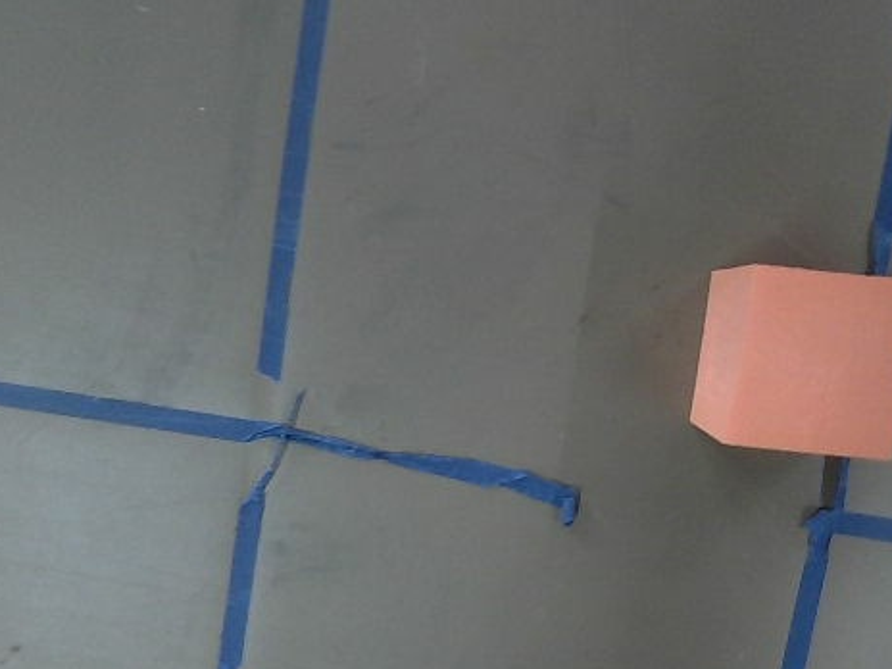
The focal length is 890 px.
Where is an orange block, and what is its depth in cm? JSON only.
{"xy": [802, 362], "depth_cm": 30.4}
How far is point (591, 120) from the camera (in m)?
0.353
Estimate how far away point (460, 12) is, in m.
0.349
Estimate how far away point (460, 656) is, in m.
0.381
